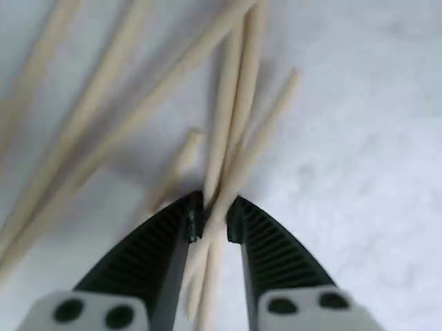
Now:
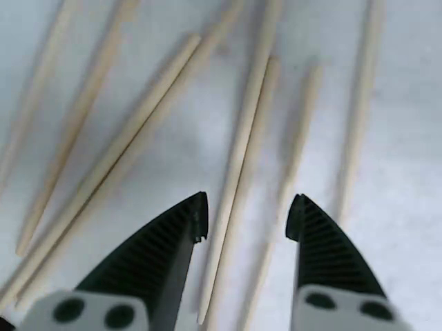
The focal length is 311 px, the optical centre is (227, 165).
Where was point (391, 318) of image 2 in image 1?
on the gripper
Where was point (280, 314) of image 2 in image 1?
hidden
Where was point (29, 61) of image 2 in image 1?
out of view
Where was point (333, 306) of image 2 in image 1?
on the gripper
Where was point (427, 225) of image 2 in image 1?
out of view
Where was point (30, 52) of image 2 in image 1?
out of view
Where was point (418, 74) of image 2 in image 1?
out of view
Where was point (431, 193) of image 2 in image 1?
out of view
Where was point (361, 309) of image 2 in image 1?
on the gripper
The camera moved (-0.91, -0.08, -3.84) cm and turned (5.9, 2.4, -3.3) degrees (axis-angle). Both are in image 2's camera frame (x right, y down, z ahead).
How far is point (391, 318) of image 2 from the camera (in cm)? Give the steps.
Match in image 1: it moves with the camera, so can't triangulate
Depth ~ 7.0 cm
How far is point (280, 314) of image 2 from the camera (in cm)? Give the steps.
Match in image 1: hidden, so can't triangulate
Depth ~ 16.7 cm
